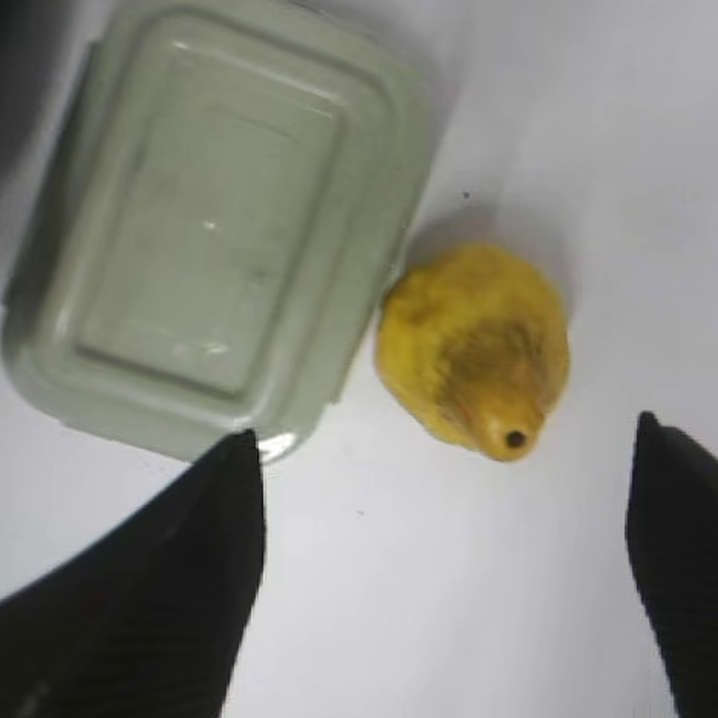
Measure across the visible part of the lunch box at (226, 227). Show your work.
Actual size: about 10.8 cm
Edges: (49, 165), (387, 284)
Size in pixels = sqrt((387 - 49)^2 + (284 - 165)^2) = 358 px
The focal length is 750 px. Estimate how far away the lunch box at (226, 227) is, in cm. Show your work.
Distance from the camera = focal length * actual size / size in pixels = 750 * 10.8 / 358 = 22.6 cm
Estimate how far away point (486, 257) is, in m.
0.260
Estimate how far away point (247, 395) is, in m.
0.236
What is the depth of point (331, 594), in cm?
30.7
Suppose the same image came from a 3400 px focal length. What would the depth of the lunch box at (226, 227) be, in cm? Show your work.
Distance from the camera = focal length * actual size / size in pixels = 3400 * 10.8 / 358 = 102.6 cm
